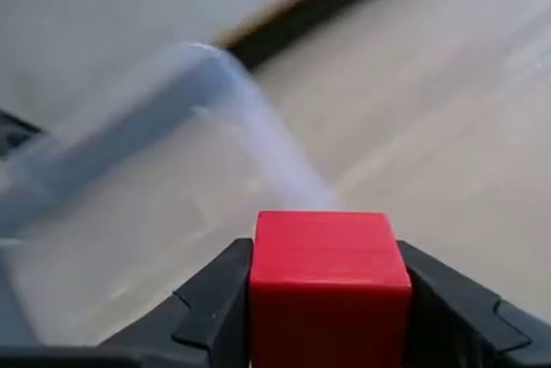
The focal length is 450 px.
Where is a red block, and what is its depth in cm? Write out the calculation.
Pixel: (331, 287)
Edge pixels: (249, 301), (407, 304)
Size in pixels = √((407 - 249)² + (304 - 301)²) = 158 px
Real size ≈ 2.9 cm
Depth = focal length × real size / size in pixels = 450 × 2.9 / 158 = 8.3 cm
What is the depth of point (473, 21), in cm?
28.3
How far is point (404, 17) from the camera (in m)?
0.289
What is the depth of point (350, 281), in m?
0.082
